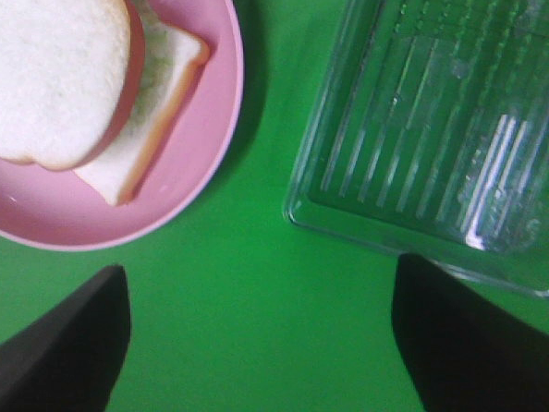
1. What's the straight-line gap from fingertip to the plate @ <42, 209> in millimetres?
208
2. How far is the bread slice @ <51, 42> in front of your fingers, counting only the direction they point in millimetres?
134
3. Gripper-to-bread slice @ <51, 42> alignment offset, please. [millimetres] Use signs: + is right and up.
[-95, 51]
